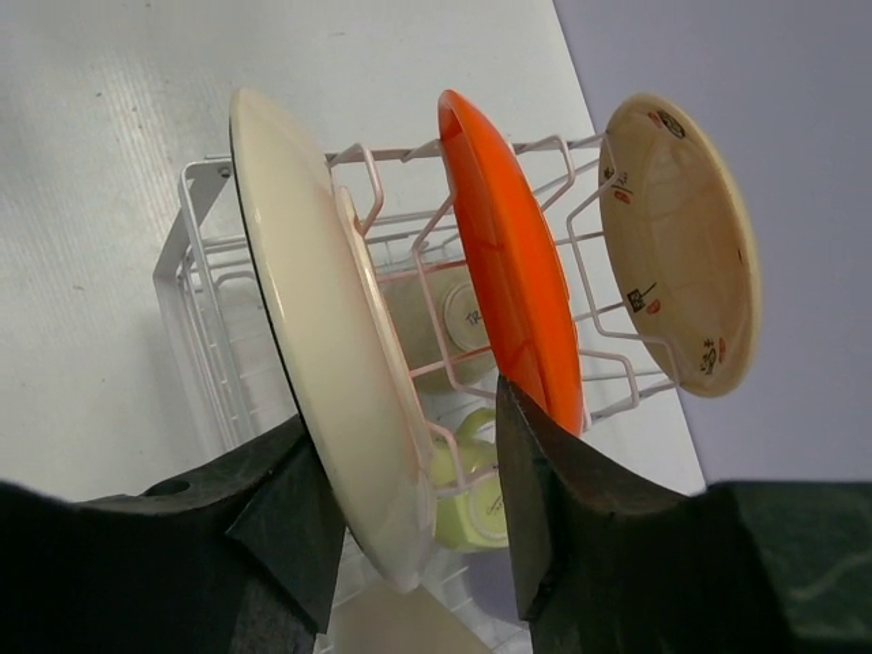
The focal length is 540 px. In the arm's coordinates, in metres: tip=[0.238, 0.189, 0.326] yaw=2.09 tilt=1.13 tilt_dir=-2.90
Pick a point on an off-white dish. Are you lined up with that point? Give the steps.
Off-white dish: pixel (352, 405)
Spot straight below the gripper: (237, 409)
Gap right in the image ~ -0.029 m (measured parallel to the ground, though from here the point appears right of the landing spot)
Gap up in the image ~ -0.005 m
Image right, in the arm's axes = (cos(yaw), sin(yaw)) = (cos(2.09), sin(2.09)) = (-0.496, 0.868)
Image up, in the arm's axes = (-sin(yaw), cos(yaw)) = (-0.868, -0.496)
Move = gap right * image right + gap up * image up = -0.029 * (-0.496, 0.868) + (-0.005) * (-0.868, -0.496) = (0.019, -0.023) m
Target = tip + move = (0.238, 0.189) + (0.019, -0.023) = (0.257, 0.166) m
Length of the move = sqrt(0.019**2 + (-0.023)**2) = 0.030 m
Lined up (within 0.02 m)? 0.030 >= 0.02, so no
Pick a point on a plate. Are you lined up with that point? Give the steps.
Plate: pixel (676, 224)
Spot straight below the gripper: (237, 409)
Gap right in the image ~ 0.154 m
Gap up in the image ~ 0.088 m
Image right, in the arm's axes = (cos(yaw), sin(yaw)) = (cos(2.09), sin(2.09)) = (-0.496, 0.868)
Image up, in the arm's axes = (-sin(yaw), cos(yaw)) = (-0.868, -0.496)
Move = gap right * image right + gap up * image up = 0.154 * (-0.496, 0.868) + 0.088 * (-0.868, -0.496) = (-0.153, 0.090) m
Target = tip + move = (0.238, 0.189) + (-0.153, 0.090) = (0.085, 0.279) m
Length of the move = sqrt((-0.153)**2 + 0.090**2) = 0.178 m
Lined up (within 0.02 m)? 0.178 >= 0.02, so no
